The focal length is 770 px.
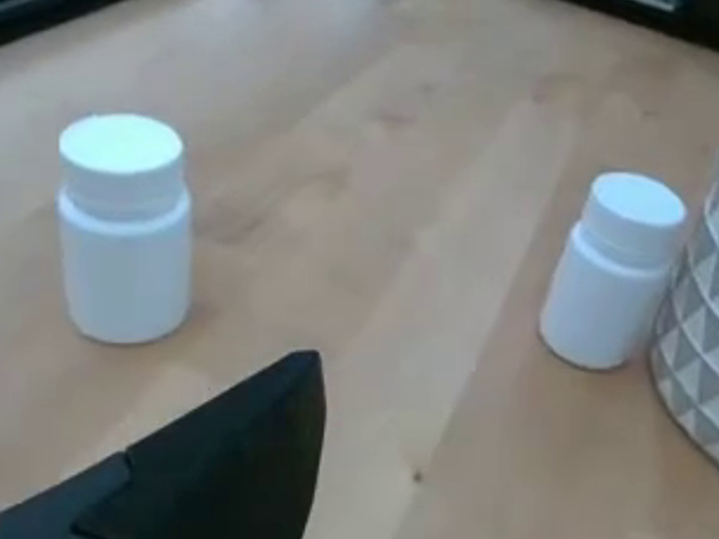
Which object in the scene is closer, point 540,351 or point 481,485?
point 481,485

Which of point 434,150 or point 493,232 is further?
point 434,150

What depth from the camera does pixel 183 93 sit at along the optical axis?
16.70 inches

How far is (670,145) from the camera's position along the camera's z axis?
18.42 inches

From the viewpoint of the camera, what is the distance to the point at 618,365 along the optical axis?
298mm

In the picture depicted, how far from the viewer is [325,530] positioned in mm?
232

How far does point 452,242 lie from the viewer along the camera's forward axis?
1.160ft

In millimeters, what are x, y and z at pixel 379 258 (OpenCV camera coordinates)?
(10, -5, 337)

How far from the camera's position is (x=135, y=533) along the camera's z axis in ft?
0.21

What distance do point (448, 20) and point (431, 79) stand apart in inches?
4.46

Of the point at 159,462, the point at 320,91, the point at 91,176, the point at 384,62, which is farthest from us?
the point at 384,62

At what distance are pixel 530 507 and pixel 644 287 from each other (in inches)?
3.50

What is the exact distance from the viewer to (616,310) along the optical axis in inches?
10.90

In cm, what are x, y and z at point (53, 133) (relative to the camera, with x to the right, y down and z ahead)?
(-13.9, -6.4, 37.8)

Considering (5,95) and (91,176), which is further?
(5,95)

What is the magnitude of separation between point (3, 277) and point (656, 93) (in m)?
0.43

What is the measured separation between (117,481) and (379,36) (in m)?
0.49

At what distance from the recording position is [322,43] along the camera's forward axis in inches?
19.79

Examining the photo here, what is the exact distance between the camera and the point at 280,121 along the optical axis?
417 millimetres

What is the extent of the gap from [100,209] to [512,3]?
0.48 meters

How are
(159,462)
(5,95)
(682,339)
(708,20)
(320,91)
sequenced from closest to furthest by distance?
(159,462), (682,339), (5,95), (320,91), (708,20)

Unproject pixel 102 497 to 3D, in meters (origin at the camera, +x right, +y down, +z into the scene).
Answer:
(-0.022, 0.020, 0.071)

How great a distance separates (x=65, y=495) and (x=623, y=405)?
0.819 ft
